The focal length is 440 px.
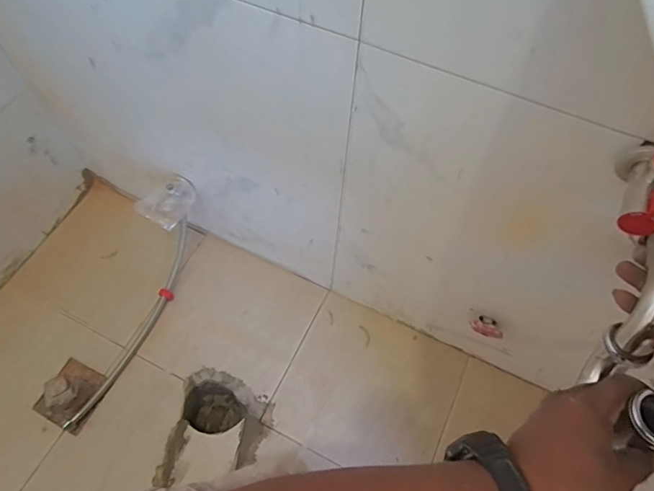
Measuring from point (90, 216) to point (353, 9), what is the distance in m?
0.821

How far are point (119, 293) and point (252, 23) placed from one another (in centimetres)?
65.9

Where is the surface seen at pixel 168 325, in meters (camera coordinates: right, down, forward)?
(-0.317, 0.161, 0.875)

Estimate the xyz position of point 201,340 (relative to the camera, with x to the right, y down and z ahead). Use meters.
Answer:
(-0.249, 0.189, 0.865)

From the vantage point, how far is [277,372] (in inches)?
32.48

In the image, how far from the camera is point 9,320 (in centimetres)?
92.6

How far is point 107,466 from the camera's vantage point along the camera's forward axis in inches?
30.11

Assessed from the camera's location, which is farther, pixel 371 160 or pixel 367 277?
pixel 367 277

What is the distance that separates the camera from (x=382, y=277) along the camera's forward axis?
2.491 ft

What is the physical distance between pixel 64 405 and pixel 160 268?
311 millimetres

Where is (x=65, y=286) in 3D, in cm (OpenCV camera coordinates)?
(-54.2, 8.6, 90.5)

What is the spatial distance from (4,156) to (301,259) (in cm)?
56.9

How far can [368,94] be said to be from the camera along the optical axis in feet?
1.497

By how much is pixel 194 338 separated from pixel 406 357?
1.367 feet

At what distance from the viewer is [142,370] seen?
834 mm

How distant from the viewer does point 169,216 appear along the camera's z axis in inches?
30.84

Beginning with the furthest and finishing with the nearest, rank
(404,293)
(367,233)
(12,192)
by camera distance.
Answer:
1. (12,192)
2. (404,293)
3. (367,233)

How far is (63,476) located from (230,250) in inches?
20.15

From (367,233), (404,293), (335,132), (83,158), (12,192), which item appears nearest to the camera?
(335,132)

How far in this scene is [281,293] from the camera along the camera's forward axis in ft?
3.016

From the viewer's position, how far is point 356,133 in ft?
1.674

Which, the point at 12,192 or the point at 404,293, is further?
the point at 12,192
